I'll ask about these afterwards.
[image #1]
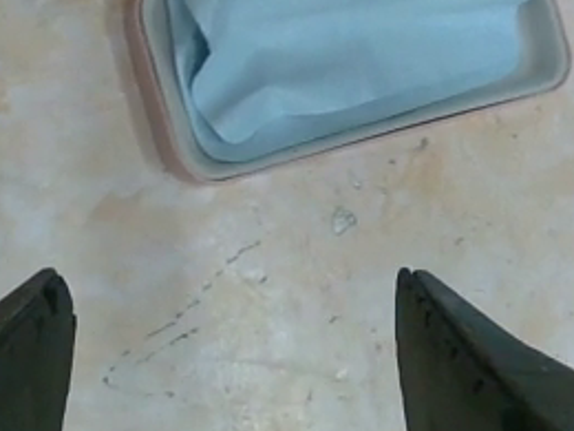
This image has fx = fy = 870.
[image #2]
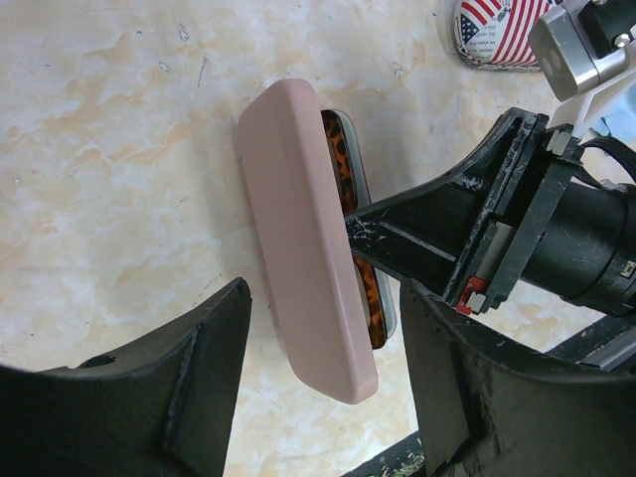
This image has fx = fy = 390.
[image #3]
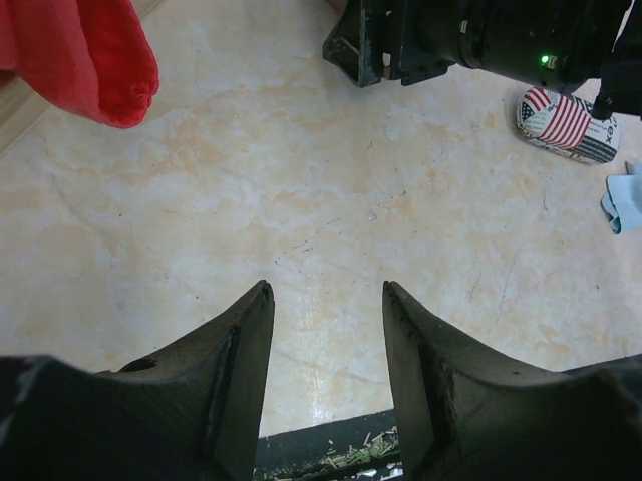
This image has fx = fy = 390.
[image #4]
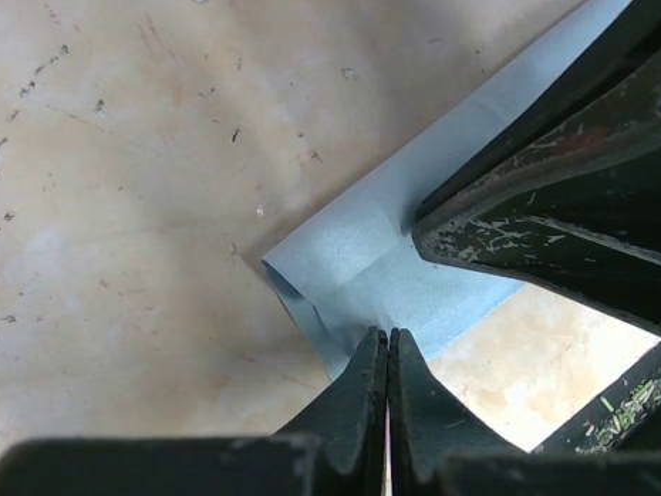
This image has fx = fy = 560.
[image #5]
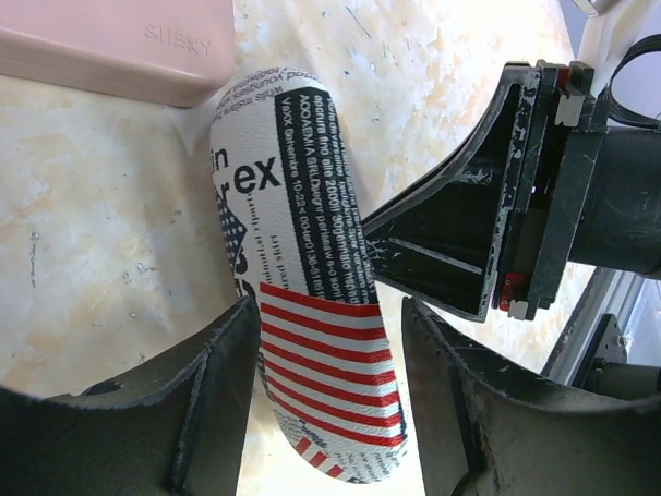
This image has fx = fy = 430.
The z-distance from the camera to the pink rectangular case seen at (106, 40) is 0.144 m.
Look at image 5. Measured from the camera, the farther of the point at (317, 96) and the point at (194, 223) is the point at (194, 223).
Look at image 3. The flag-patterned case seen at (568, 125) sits 0.430 m from the camera.
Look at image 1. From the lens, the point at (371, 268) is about 0.305 m away.
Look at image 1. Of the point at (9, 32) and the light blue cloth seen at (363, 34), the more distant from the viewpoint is the light blue cloth seen at (363, 34).
